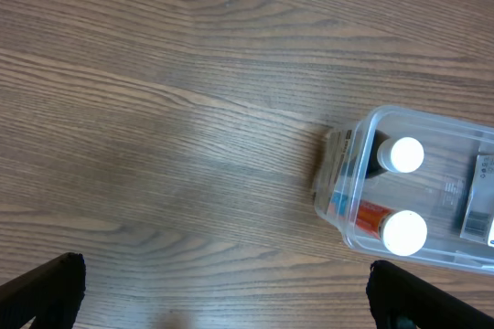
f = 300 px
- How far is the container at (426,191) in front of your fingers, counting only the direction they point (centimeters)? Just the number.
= 25.0
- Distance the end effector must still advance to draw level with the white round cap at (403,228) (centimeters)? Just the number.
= 10.5
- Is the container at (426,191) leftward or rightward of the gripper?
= right
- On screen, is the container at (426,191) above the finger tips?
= yes
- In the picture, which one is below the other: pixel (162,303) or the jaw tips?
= pixel (162,303)
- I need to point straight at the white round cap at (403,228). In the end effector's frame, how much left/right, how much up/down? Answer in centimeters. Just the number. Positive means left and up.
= -13.3, -6.6
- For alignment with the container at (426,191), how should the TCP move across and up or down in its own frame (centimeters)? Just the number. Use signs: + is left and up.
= -25.5, -12.2
